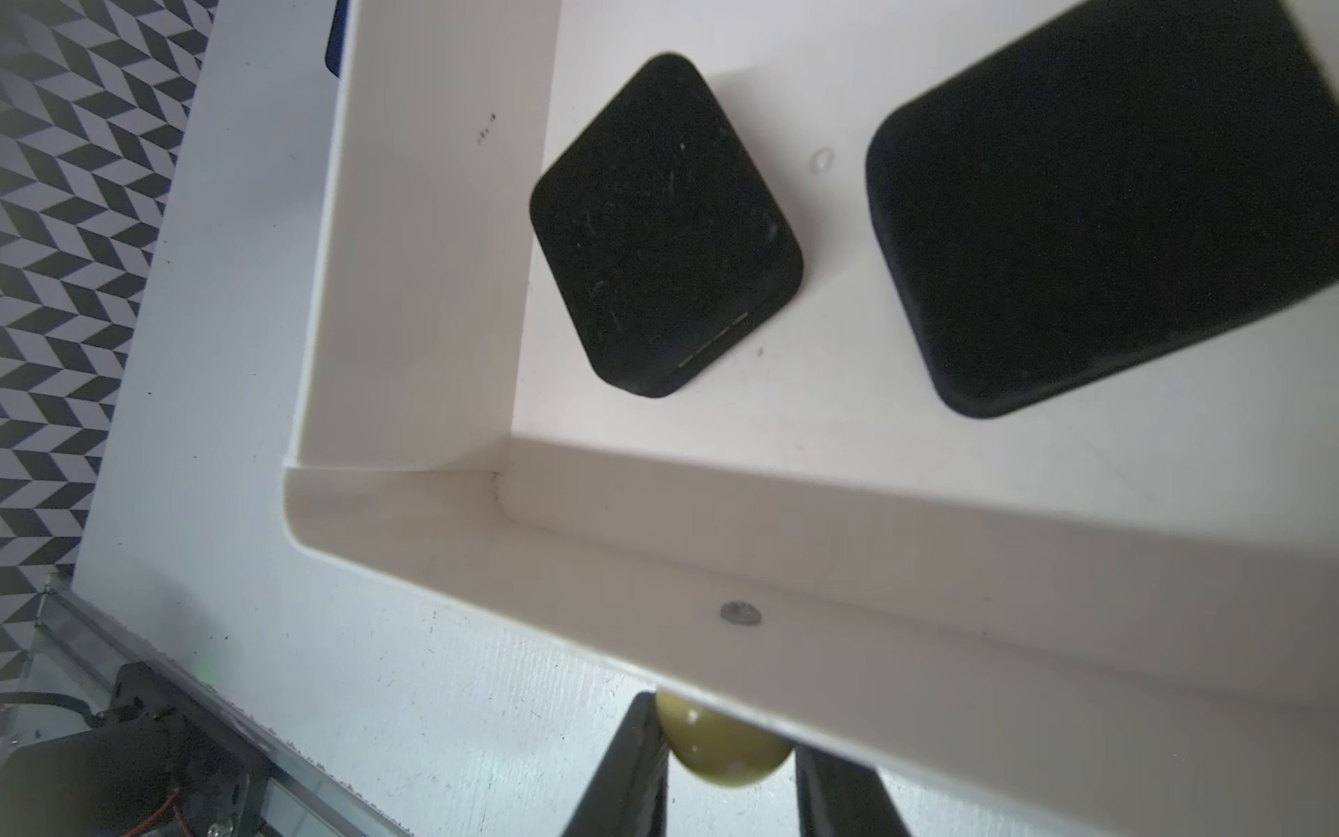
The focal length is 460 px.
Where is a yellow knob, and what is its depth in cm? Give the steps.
Location: (722, 748)
Edge pixels: (660, 725), (773, 770)
Span in pixels = √((773 - 660)² + (770 - 725)²) = 122 px
Actual span ≈ 2.0 cm
Depth = focal length · actual span / span in pixels = 460 · 2.0 / 122 = 7.5 cm
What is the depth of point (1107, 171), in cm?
8.3
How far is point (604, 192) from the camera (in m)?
0.122
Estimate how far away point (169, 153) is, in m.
0.458
